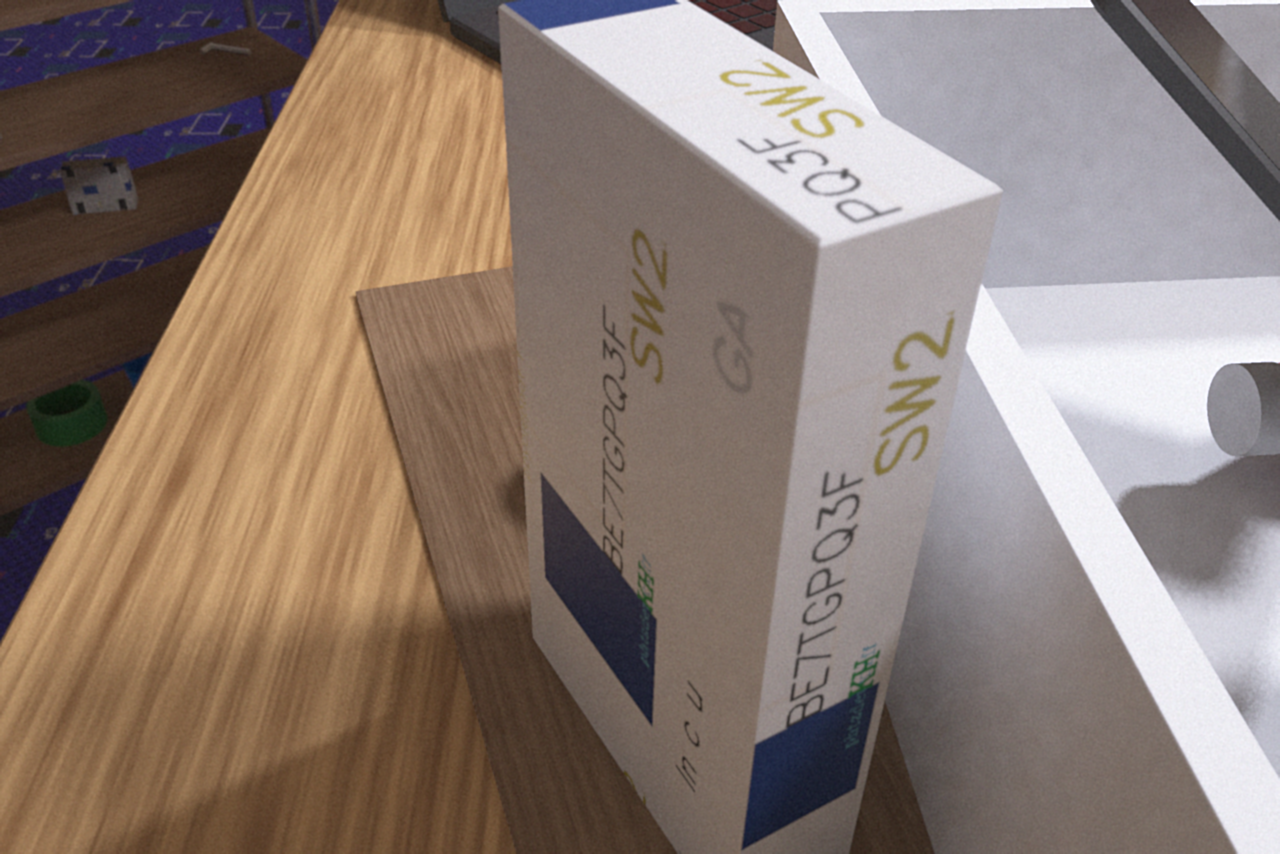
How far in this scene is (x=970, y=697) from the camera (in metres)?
0.270

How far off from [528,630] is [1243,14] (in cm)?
33.6

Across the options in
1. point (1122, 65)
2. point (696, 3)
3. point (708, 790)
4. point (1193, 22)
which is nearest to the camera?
point (708, 790)

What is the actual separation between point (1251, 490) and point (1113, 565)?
228mm

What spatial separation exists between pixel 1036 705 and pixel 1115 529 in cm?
4.0

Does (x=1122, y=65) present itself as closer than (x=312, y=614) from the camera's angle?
No

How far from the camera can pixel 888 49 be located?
1.408ft

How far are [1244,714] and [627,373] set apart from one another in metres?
0.214

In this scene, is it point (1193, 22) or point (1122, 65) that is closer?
point (1193, 22)

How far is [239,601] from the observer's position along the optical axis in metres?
0.364

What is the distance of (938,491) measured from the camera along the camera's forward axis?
284mm

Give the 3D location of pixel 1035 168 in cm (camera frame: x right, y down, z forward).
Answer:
(15.3, -10.0, 46.6)

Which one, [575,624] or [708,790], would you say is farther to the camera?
[575,624]

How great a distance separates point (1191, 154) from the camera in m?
0.469

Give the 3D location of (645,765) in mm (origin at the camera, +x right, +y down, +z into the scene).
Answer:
(1, 84, 299)

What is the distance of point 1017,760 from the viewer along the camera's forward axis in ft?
0.804

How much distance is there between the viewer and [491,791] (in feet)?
1.032

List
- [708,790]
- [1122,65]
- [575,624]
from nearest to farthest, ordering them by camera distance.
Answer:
[708,790], [575,624], [1122,65]

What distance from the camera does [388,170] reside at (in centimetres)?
58.1

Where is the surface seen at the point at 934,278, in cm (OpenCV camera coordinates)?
(4.5, -2.3, 18.4)

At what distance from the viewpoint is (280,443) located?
0.422 metres

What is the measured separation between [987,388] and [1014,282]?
10.49 inches
